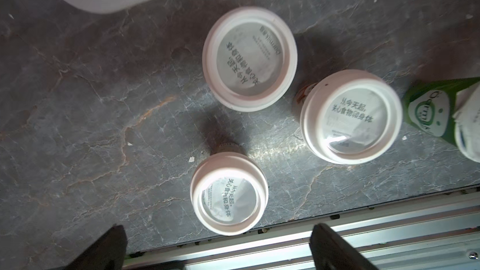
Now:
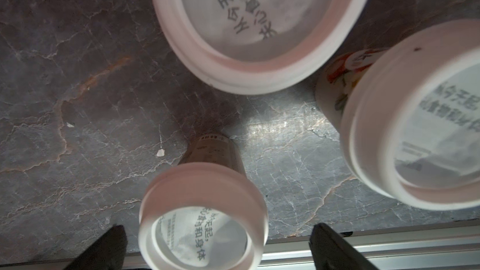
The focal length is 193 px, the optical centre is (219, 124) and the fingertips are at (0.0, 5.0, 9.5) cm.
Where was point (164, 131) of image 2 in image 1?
[194, 143]
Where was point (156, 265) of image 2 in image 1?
[203, 219]
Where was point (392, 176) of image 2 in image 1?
[325, 147]
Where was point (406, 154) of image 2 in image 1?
[336, 137]
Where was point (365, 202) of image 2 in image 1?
[341, 187]
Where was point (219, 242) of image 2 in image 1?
[238, 206]
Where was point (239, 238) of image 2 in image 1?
[251, 200]
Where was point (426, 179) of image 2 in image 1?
[351, 149]
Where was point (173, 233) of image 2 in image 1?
[211, 198]
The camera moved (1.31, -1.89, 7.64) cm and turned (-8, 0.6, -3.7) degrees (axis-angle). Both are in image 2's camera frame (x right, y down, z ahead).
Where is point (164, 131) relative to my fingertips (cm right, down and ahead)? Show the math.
In image 1: (194, 143)
Lens distortion: small
With the camera's turn undone = (194, 143) rotated by (8, -0.6, 3.7) degrees = (192, 114)
Shift in x = 192 - 164 = 28 px
Pixels from centre = 192 - 219 = -27 px
Depth = (focal length · move right - pixels from centre · move ahead) / shift = (193 · 1.31 - (-27) · 7.64) / 28 = (252.83 - (-206.28)) / 28 = 459.11 / 28 = 16.4 cm
Right of the camera = (x - centre x) · depth / focal length = (164 - 219) · 16.4 / 193 = -4.7 cm
Down from the camera = (y - centre y) · depth / focal length = (131 - 124) · 16.4 / 193 = 0.6 cm
From the fingertips = (right, down, depth) - fingertips = (-4.7, 0.6, 16.4) - (0.0, 5.0, 9.5) = (-4.7, -4.4, 6.9) cm
Is that point where the fingertips would close? no
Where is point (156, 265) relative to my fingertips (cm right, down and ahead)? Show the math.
In image 1: (203, 219)
Lens distortion: small
With the camera's turn undone = (203, 219) rotated by (8, -0.6, 3.7) degrees = (197, 186)
Shift in y = 186 - 265 = -79 px
Pixels from centre = 186 - 124 = 62 px
Depth = (focal length · move down - pixels from centre · move ahead) / shift = (193 · (-1.89) - 62 · 7.64) / (-79) = (-364.77 - 473.68) / (-79) = -838.45 / (-79) = 10.6 cm
Right of the camera ≈ -3.4 cm
Down from the camera ≈ 7.3 cm
From the fingertips = (right, down, depth) - fingertips = (-3.4, 7.3, 10.6) - (0.0, 5.0, 9.5) = (-3.4, 2.3, 1.1) cm
Is that point where the fingertips would close? no
